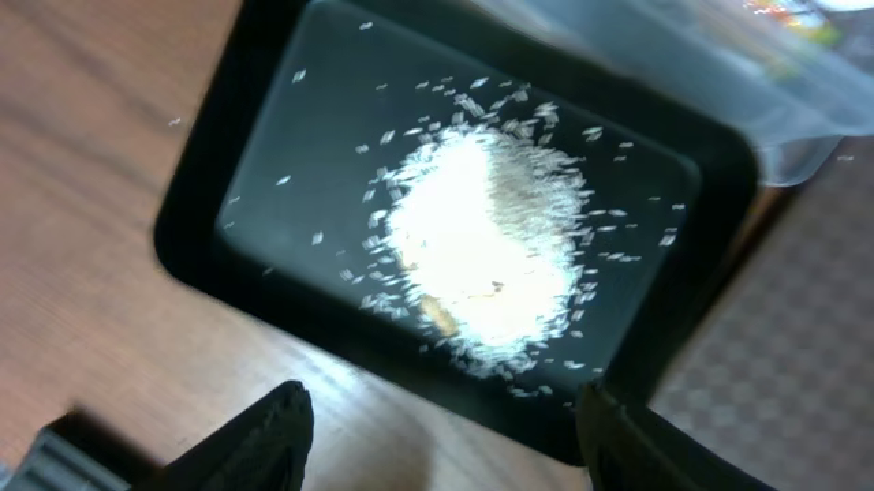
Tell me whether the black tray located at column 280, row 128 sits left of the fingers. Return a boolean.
True
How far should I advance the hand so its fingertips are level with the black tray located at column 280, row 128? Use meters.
0.194 m
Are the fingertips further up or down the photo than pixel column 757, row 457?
Up
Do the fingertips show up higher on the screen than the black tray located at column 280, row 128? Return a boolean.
False
